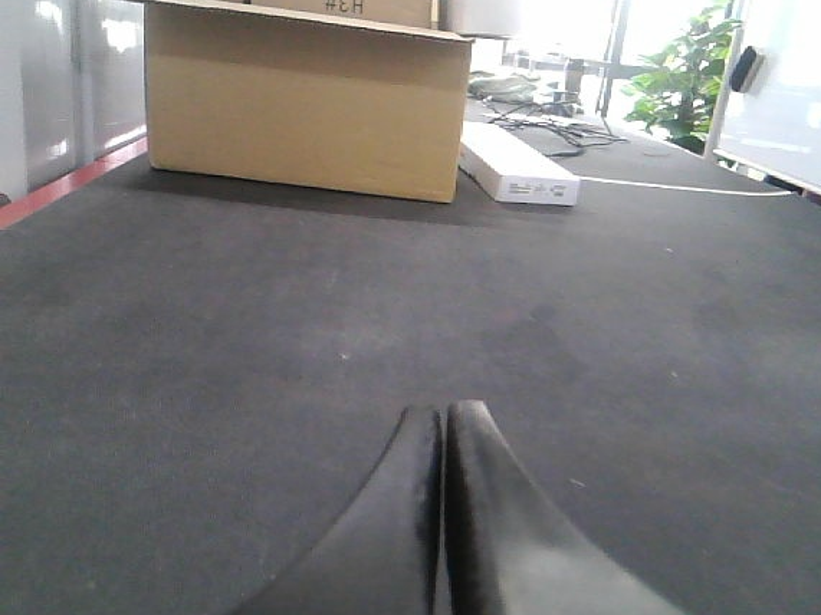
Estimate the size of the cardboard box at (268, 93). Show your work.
True span ~ 43.7 cm
Endpoints: (147, 79), (461, 117)
Apparent span = sqrt((461 - 147)**2 + (117 - 79)**2) = 316 px
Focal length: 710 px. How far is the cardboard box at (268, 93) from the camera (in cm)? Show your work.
Depth = focal length * true span / apparent span = 710 * 43.7 / 316 = 98.2 cm
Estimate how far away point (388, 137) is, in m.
1.029
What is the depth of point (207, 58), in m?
0.982
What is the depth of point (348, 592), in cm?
6.6
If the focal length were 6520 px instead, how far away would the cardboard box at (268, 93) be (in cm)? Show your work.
Depth = focal length * true span / apparent span = 6520 * 43.7 / 316 = 901.7 cm
